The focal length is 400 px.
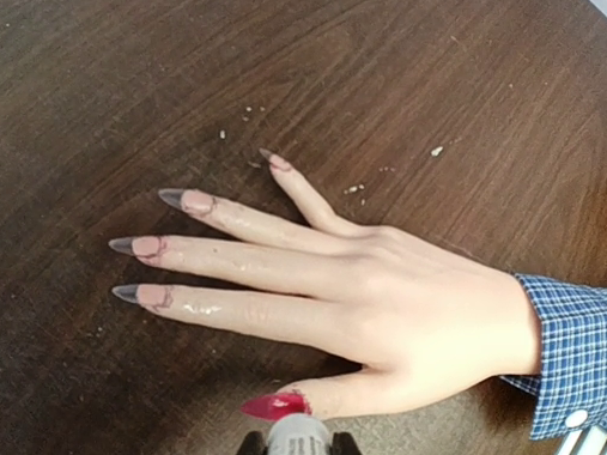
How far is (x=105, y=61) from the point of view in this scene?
0.694 ft

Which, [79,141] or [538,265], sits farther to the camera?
[538,265]

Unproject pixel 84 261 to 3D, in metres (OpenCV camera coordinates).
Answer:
(-0.108, 0.016, 0.178)

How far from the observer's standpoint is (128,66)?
0.698 feet

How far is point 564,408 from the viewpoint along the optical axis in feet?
0.512

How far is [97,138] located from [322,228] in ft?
0.429

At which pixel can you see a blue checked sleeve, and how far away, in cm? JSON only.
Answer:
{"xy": [601, 356], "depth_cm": 15.6}

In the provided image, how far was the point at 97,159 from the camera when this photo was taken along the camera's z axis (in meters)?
0.194

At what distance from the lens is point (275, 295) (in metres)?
0.158

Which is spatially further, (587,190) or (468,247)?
(587,190)

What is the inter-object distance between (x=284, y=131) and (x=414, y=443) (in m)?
0.179

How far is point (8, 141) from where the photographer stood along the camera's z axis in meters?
0.187

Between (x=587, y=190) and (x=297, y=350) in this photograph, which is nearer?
(x=297, y=350)

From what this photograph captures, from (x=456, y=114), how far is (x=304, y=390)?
196mm

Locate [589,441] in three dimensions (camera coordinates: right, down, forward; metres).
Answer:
(0.191, 0.139, 0.194)

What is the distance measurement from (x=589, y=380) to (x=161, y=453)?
210 millimetres

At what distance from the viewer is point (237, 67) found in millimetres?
224

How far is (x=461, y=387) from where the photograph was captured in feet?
0.533

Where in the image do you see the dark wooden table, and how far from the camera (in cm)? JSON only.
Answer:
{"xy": [80, 61], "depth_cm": 20.9}
